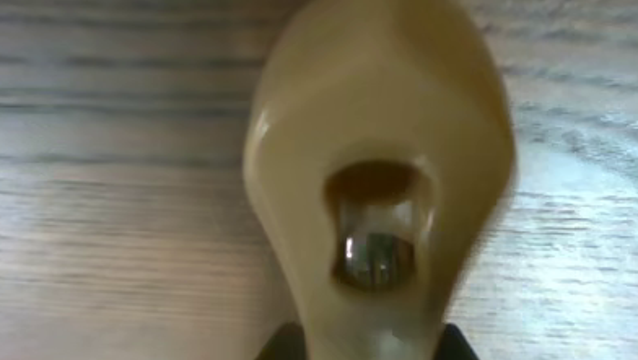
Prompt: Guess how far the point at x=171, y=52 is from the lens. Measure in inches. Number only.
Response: 3.3

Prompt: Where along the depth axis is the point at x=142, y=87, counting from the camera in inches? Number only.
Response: 3.5

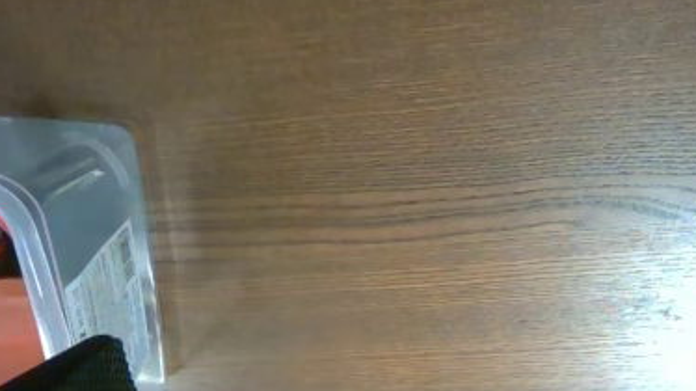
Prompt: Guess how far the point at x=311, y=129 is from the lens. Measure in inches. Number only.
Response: 11.6

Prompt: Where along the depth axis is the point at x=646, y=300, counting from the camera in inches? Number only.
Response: 11.9

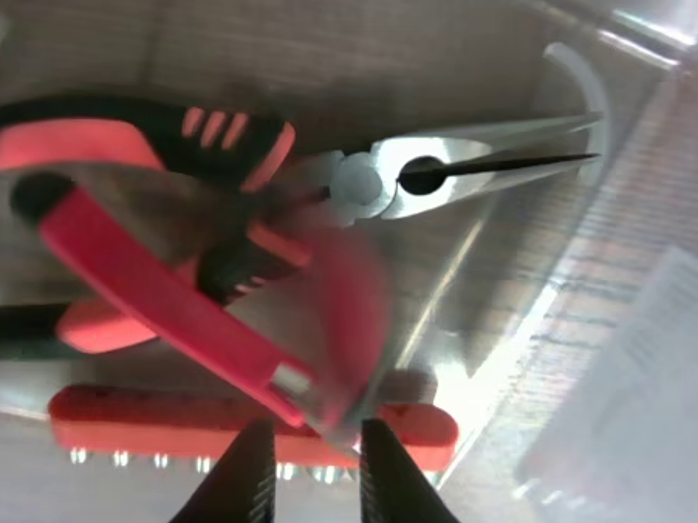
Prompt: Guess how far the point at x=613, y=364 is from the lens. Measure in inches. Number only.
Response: 5.2

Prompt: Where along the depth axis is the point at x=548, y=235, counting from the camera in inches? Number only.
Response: 5.9

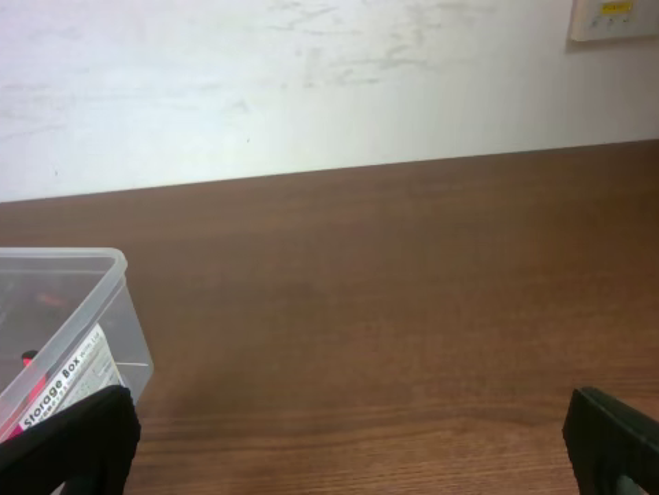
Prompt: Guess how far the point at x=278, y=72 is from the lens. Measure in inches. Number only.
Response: 21.7

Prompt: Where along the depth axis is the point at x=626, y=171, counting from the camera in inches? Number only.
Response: 21.2

